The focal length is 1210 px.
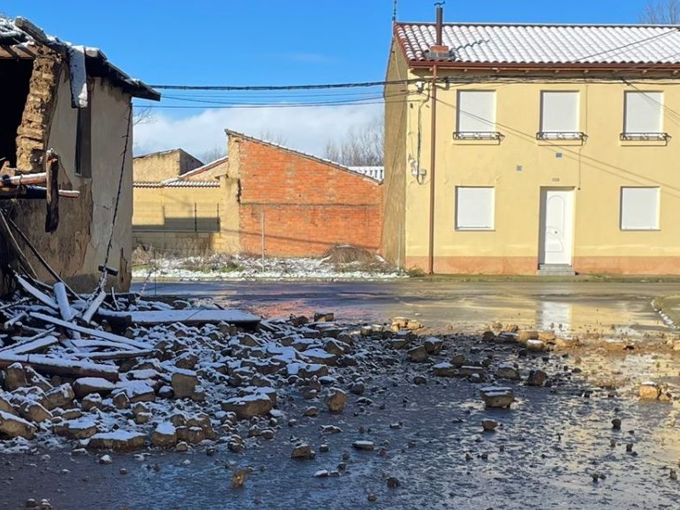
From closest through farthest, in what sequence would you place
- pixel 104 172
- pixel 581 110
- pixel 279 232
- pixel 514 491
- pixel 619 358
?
pixel 514 491 < pixel 619 358 < pixel 104 172 < pixel 581 110 < pixel 279 232

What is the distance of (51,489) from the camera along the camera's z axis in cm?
794

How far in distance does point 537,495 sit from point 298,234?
128ft

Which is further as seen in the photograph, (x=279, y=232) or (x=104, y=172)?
(x=279, y=232)

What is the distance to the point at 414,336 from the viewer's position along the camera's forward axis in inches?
683

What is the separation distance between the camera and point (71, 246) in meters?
19.3

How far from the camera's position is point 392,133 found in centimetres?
4228

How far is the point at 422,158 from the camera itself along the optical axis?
3753 cm

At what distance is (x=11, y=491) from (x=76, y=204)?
12105 millimetres

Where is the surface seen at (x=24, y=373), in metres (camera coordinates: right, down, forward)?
(-2.80, 1.05, 10.65)

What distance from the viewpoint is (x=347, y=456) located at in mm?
9074

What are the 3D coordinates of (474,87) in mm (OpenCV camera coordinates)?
(4097, -5041, 37695)

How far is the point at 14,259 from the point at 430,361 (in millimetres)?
5680

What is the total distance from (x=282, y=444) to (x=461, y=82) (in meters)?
29.1

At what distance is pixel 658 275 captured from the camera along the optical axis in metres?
37.0

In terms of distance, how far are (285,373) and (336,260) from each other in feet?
98.9

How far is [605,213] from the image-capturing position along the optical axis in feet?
124

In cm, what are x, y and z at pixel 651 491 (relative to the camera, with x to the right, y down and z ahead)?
(206, 157, 796)

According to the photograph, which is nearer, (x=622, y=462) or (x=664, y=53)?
(x=622, y=462)

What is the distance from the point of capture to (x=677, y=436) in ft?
32.8

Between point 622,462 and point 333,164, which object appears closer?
point 622,462

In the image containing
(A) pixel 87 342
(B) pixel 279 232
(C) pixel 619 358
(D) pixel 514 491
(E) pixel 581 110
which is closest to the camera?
(D) pixel 514 491

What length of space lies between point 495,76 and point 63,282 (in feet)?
76.0
